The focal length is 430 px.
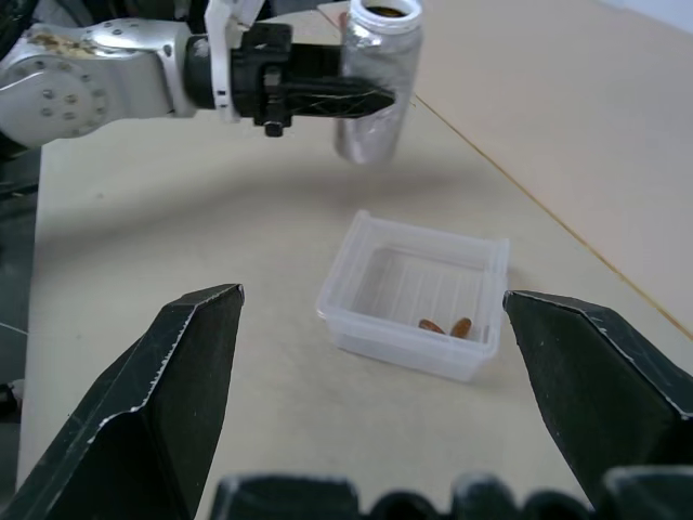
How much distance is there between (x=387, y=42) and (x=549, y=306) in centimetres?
22.9

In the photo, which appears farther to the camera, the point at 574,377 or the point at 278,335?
the point at 278,335

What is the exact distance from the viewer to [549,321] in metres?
0.084

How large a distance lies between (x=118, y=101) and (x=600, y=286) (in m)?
0.355

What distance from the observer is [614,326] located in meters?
0.071

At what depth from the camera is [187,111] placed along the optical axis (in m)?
0.306

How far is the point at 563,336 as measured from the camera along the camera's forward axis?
0.080 meters

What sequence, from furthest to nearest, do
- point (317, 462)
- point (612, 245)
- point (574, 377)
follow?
point (612, 245) → point (317, 462) → point (574, 377)

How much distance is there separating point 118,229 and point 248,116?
150 millimetres

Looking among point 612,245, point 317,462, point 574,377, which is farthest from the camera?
point 612,245

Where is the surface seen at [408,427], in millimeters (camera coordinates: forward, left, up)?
(239, -38, -94)

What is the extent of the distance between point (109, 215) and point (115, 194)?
2.8 cm

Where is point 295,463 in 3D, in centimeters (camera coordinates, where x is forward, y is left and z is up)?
(22.8, 2.5, -10.9)

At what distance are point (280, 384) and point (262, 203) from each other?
16.6cm

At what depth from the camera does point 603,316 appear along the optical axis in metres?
0.073

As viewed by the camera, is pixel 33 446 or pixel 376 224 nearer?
pixel 33 446

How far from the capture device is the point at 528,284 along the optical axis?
11.89 inches

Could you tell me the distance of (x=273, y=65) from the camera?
0.272 metres

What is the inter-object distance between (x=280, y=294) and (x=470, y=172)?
20.9 cm

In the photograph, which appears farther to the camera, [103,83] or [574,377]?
[103,83]

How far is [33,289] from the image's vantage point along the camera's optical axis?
1.021 ft

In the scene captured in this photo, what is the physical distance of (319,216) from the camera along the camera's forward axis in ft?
1.159

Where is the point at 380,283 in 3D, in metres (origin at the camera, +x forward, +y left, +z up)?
(0.306, -0.028, -0.017)
